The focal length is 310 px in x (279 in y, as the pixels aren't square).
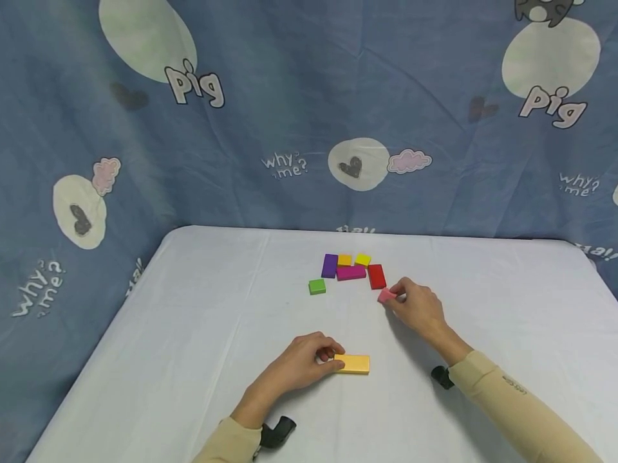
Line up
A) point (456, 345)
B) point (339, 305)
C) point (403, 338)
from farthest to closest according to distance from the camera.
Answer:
point (339, 305), point (403, 338), point (456, 345)

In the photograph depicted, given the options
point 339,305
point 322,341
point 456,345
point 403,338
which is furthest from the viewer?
point 339,305

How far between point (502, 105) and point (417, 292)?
0.40 meters

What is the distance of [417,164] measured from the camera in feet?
2.00

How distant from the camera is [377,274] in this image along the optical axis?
65.1 centimetres

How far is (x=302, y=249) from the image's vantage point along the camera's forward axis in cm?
71.8

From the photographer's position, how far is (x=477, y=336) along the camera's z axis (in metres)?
0.54

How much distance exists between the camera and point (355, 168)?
1.983ft

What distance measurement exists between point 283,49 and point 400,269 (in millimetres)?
494

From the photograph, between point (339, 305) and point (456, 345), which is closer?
point (456, 345)

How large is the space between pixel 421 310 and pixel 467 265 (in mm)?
254

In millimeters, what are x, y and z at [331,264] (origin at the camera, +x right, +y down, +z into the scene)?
(51, 80, 676)

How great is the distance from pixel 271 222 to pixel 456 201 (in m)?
0.43

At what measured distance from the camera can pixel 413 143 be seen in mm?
578

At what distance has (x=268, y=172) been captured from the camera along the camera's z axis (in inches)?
25.27

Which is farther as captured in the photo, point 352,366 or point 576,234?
point 576,234

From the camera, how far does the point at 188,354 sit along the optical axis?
0.56 meters

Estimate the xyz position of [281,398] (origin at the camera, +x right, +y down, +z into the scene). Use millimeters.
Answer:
(-40, 287, 492)

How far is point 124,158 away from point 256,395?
0.53m

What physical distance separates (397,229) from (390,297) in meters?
0.22

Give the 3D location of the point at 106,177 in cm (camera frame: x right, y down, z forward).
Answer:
(-35.4, -10.7, 61.7)

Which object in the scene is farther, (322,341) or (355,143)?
(355,143)

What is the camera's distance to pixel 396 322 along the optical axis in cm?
57.2
